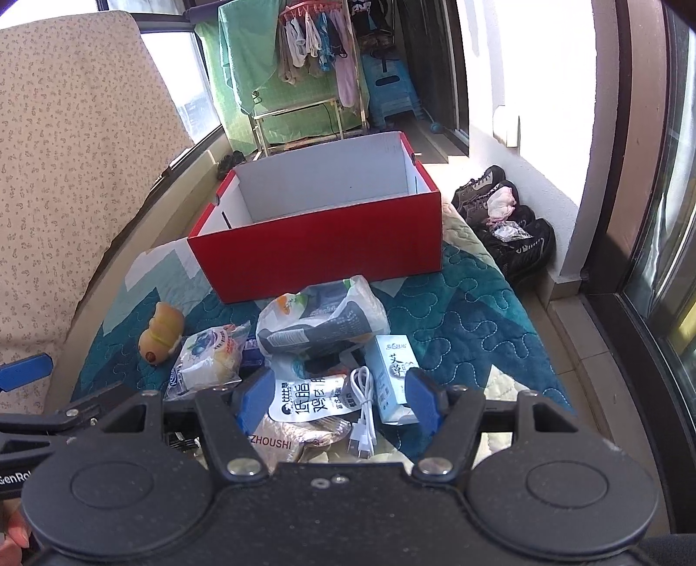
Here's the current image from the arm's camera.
**Question:** Does the photo show a red box?
**Answer:** Yes

